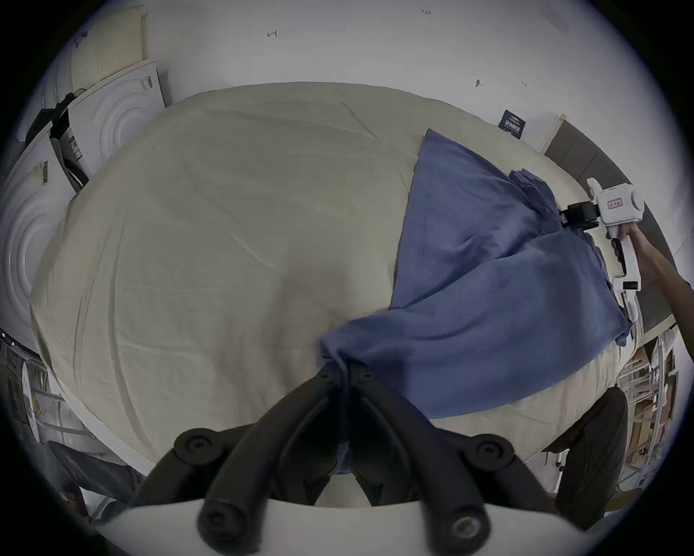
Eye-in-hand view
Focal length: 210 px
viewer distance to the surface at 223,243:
14.8 cm
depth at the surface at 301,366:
11.8 cm
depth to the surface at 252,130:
24.7 cm
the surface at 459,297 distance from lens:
15.5 cm
